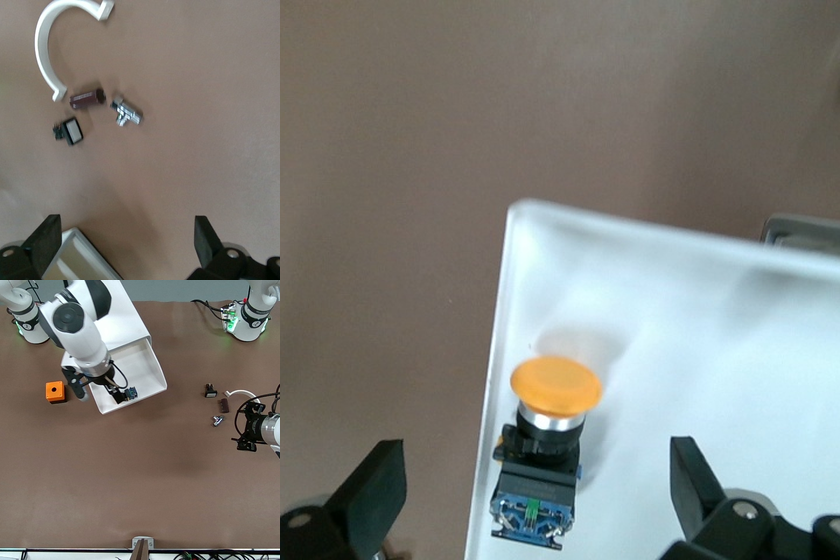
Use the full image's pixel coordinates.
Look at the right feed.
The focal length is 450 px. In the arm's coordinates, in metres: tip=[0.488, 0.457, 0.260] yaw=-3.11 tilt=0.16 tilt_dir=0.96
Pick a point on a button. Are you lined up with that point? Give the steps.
Button: pixel (539, 461)
Going straight down, the gripper lands at: (563, 345)
Offset right in the image ≈ -0.013 m
Offset up in the image ≈ -0.070 m
Image right, in the arm's axes = (cos(yaw), sin(yaw)) = (cos(-3.11), sin(-3.11)) = (-1.000, -0.032)
Image up, in the arm's axes = (-sin(yaw), cos(yaw)) = (0.032, -1.000)
Move = offset right · image right + offset up · image up = -0.013 · (-1.000, -0.032) + (-0.070) · (0.032, -1.000) = (0.011, 0.070) m
Target = tip + move = (0.488, 0.457) + (0.011, 0.070) = (0.499, 0.527) m
Distance to move = √(0.011² + 0.070²) = 0.071 m
Lined up (within 0.02 m)? 0.071 ≥ 0.02, so no
